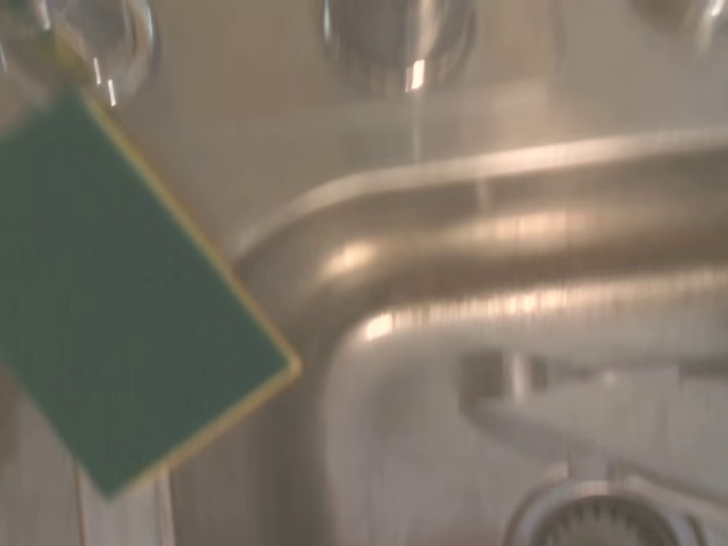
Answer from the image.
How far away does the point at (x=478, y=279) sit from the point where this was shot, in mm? About 393 mm
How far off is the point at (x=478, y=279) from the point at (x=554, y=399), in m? About 0.08 m
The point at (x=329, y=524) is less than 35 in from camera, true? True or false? True
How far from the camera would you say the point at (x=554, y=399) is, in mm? About 388 mm
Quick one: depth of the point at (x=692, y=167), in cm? About 39 cm
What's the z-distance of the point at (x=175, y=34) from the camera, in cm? About 41 cm
